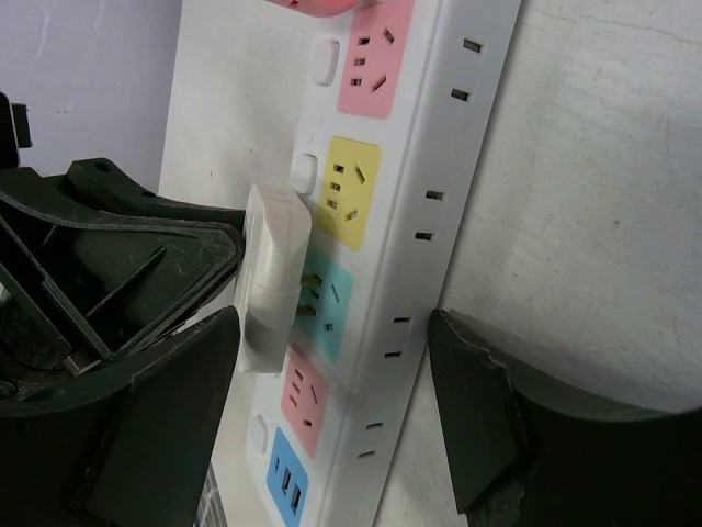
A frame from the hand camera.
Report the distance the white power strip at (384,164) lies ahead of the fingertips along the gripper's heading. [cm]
Approx. 2.3 centimetres
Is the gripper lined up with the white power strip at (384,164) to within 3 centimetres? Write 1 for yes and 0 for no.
0
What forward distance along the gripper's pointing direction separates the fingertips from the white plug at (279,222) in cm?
Approx. 2.0 centimetres
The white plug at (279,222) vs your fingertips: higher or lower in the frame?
Higher
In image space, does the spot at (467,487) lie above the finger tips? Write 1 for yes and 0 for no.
0
